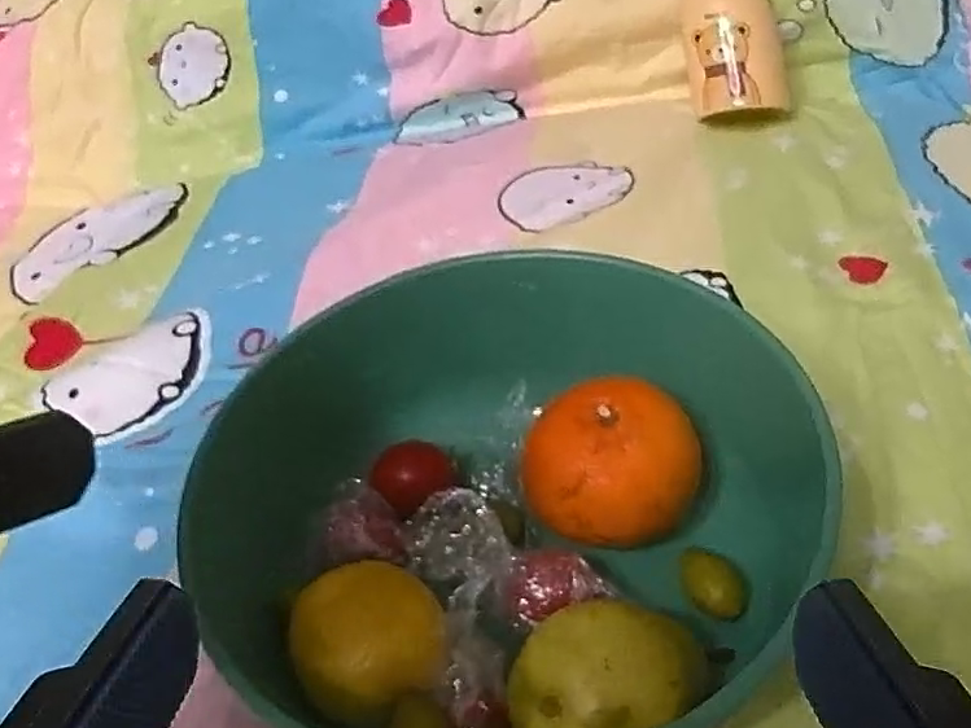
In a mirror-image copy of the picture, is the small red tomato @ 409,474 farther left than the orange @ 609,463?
no
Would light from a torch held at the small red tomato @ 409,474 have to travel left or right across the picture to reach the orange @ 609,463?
right
